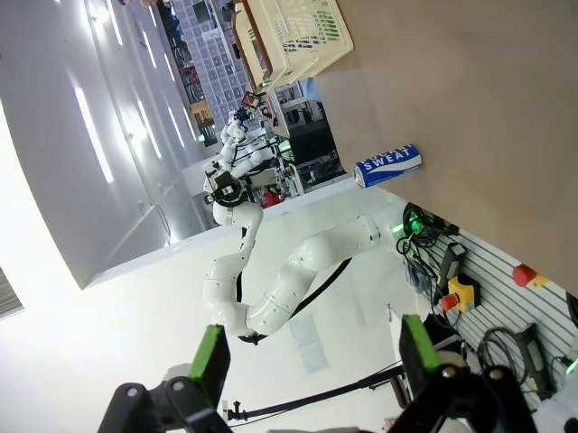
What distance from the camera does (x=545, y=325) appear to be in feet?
1.629

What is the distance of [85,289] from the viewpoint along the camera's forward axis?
1.926 meters

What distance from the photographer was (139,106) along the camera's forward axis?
4169 millimetres

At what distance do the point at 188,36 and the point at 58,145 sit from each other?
501.7 cm

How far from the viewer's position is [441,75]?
0.426 metres

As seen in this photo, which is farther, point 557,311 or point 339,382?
point 339,382

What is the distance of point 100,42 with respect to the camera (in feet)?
10.506

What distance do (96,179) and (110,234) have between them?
0.533 metres

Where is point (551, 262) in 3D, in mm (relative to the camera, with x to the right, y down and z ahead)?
(345, 49, 328)

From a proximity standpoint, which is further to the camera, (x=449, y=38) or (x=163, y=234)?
(x=163, y=234)

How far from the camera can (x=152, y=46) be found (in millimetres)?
5268

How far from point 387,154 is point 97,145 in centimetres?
309.9

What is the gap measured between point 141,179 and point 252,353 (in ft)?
8.670

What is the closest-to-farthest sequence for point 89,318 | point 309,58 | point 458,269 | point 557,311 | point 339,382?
1. point 557,311
2. point 309,58
3. point 458,269
4. point 89,318
5. point 339,382

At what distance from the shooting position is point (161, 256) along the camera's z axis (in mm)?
1990

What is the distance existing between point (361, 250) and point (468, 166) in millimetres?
569

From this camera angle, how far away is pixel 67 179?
2155mm

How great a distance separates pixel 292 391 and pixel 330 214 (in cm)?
152.8

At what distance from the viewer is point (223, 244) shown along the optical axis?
1980 mm

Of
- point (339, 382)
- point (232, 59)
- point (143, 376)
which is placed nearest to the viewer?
point (143, 376)

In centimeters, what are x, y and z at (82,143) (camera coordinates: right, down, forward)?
(-190.3, -74.9, 253.2)

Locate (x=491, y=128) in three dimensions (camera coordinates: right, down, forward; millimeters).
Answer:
(274, -131, 369)
